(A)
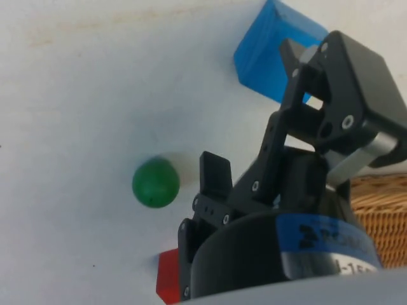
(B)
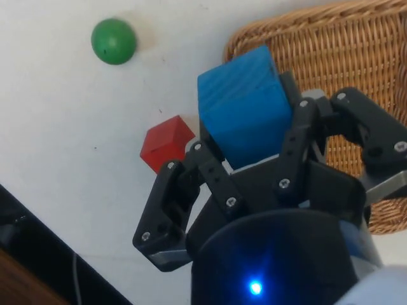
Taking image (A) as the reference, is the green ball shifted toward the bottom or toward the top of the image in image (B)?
Toward the top.
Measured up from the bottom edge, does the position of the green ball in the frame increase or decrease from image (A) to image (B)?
Increase.
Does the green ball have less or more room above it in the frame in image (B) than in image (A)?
Less.
